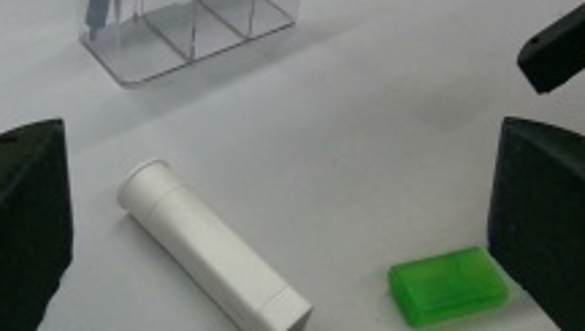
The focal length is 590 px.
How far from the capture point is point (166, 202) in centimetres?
23.1

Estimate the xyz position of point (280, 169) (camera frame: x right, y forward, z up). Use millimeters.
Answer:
(-6, 284, -2)

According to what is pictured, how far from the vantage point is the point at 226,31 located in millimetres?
329

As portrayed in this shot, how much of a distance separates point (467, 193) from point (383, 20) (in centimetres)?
14.9

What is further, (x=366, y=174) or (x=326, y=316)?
(x=366, y=174)

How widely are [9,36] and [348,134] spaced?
20.1cm

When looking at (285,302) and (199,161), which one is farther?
(199,161)

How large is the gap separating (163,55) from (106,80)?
34 millimetres

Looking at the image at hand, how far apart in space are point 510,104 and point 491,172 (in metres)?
0.06

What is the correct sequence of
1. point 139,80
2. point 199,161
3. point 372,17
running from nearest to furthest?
point 199,161, point 139,80, point 372,17

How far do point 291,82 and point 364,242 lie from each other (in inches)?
4.35

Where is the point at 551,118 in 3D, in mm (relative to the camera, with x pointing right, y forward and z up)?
(145, 345, 27)

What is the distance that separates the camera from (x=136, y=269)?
0.23m

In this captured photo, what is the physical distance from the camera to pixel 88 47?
1.048 ft

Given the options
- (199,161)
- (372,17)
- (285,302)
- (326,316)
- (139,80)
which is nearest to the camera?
(285,302)

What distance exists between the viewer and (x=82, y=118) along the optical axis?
28.7 centimetres

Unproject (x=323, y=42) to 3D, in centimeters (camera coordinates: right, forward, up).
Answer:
(1.9, 36.4, 7.7)

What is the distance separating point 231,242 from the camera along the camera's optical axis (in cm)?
22.5

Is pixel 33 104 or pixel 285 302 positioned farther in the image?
pixel 33 104

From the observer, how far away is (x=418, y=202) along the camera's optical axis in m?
0.28

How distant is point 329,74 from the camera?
0.34m

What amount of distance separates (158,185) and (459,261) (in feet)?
0.41

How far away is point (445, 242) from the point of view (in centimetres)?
27.0
